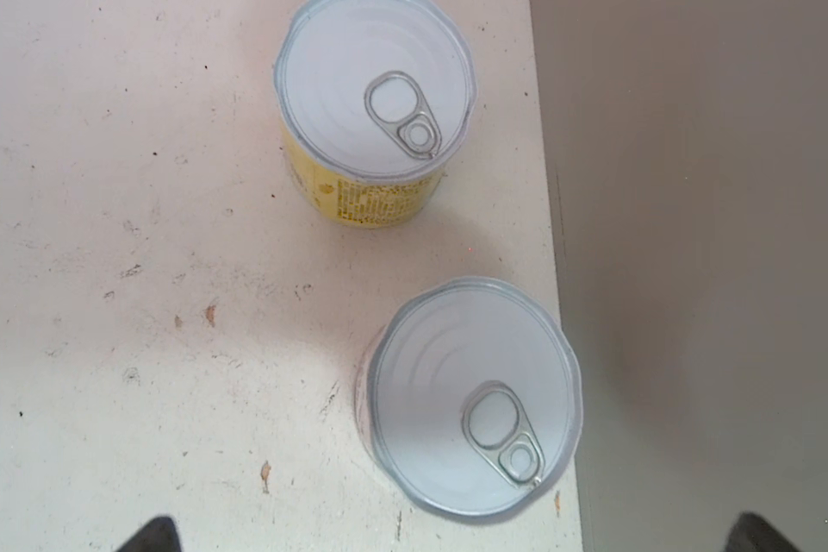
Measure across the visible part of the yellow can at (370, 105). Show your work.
Real size ≈ 7.1 cm
Edge pixels: (274, 73), (464, 137)
Size in the image = √((464 − 274)² + (137 − 73)²) = 200 px
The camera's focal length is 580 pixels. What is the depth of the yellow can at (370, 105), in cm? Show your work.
Distance = focal length × real size / size in the image = 580 × 7.1 / 200 = 20.6 cm
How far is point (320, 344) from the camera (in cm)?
24.3
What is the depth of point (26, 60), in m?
0.245
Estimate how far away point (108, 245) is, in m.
0.235
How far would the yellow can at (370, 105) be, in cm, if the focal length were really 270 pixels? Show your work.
Distance = focal length × real size / size in the image = 270 × 7.1 / 200 = 9.6 cm
